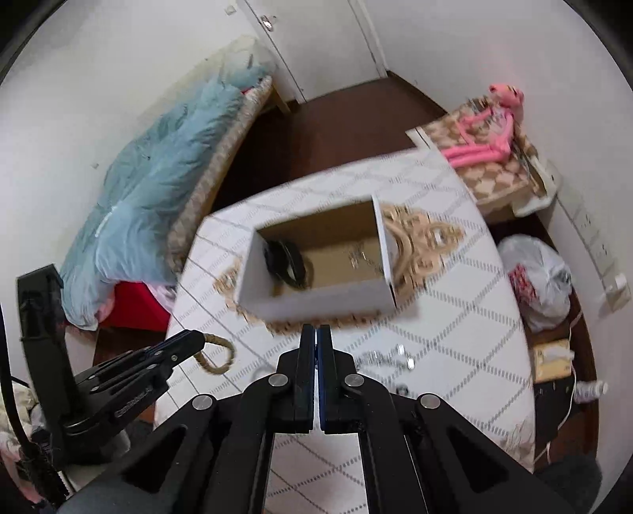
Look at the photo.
Point (229, 246) is more remote from the camera than point (235, 351) by 13.3 cm.
From the viewpoint of this photo, point (381, 316) is 27.5 cm away.
The estimated depth of point (298, 445) from the camera is 22.8 cm.
Of point (261, 354) and point (405, 392), the camera is farther from point (261, 354).
From where the picture was taken, point (116, 263) is about 47.0 cm away.
The Euclidean distance from point (116, 263) to point (381, 316) measures 61.9 cm.
The direct distance between point (298, 445) and point (235, 351) works out to 16.2 cm.
